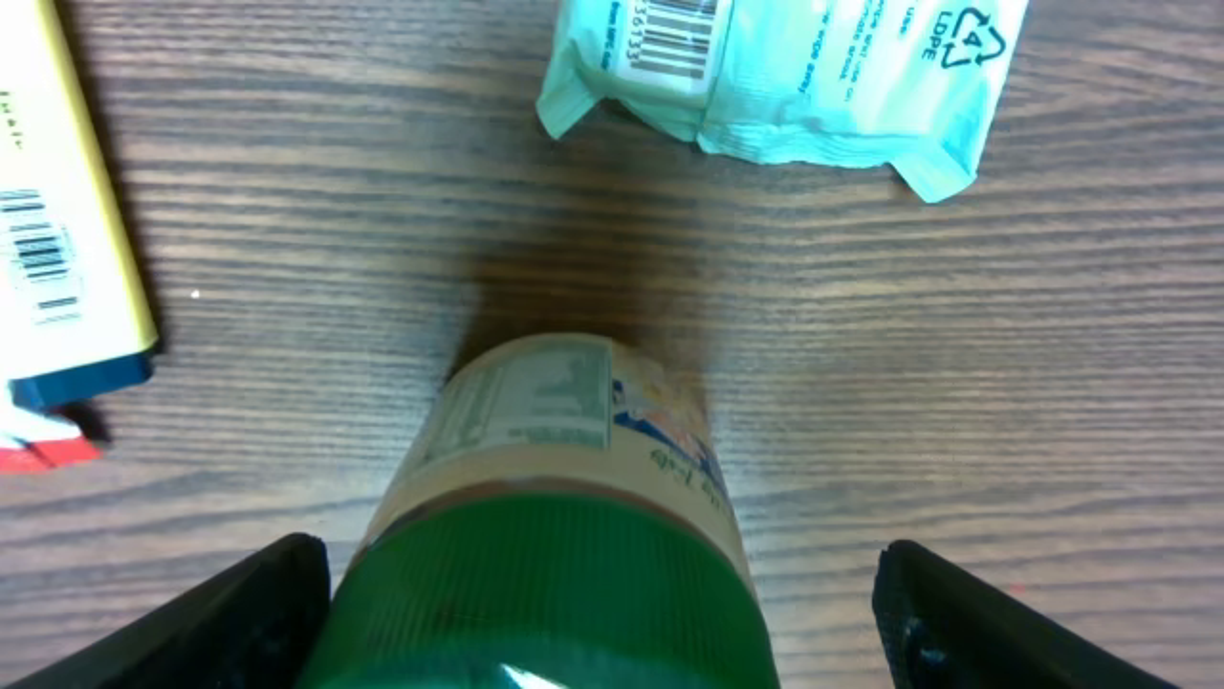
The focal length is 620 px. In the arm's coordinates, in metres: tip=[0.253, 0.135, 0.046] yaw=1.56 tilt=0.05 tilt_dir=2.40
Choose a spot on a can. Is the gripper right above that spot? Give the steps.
Can: pixel (549, 565)
Spot straight below the gripper: (599, 401)
Offset right in the image: about -0.006 m
Offset up in the image: about 0.018 m (measured in the arm's xy plane; from this camera angle, the point appears below the landing spot)
Image right, in the arm's axes = (cos(yaw), sin(yaw)) = (cos(1.56), sin(1.56)) = (0.011, 1.000)
Image up, in the arm's axes = (-sin(yaw), cos(yaw)) = (-1.000, 0.011)
Move = offset right * image right + offset up * image up = -0.006 * (0.011, 1.000) + 0.018 * (-1.000, 0.011) = (-0.018, -0.006) m
Target = tip + move = (0.253, 0.135) + (-0.018, -0.006) = (0.235, 0.129) m
Distance to move = sqrt((-0.018)^2 + (-0.006)^2) = 0.019 m
Lined up (within 0.02 m)? 0.019 < 0.02, so yes
